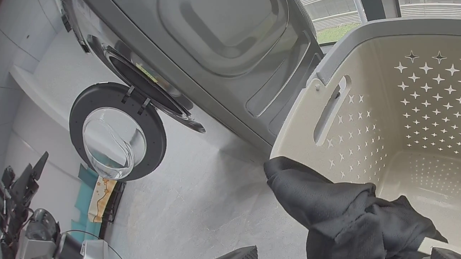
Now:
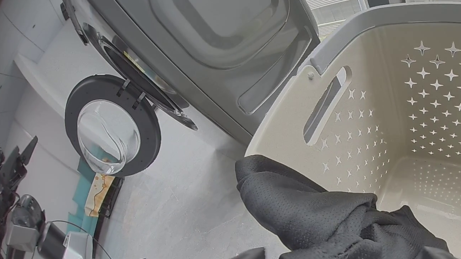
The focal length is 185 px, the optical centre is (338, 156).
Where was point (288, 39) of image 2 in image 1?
[289, 44]
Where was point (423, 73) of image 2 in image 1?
[414, 78]
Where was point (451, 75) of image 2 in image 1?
[438, 79]
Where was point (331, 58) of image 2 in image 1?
[333, 69]
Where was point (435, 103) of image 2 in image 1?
[426, 103]
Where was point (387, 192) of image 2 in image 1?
[385, 184]
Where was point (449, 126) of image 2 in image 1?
[440, 123]
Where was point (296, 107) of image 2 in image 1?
[306, 115]
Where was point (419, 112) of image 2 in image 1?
[411, 111]
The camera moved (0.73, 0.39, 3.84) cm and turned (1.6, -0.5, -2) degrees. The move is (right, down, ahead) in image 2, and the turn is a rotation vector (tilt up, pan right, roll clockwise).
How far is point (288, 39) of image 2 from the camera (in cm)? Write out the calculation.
Match in image 1: (289, 44)
Lens distortion: too large to triangulate
Depth ≈ 40.5 cm
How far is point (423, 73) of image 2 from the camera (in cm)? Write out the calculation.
Match in image 1: (414, 78)
Lens distortion: too large to triangulate
Depth ≈ 24.5 cm
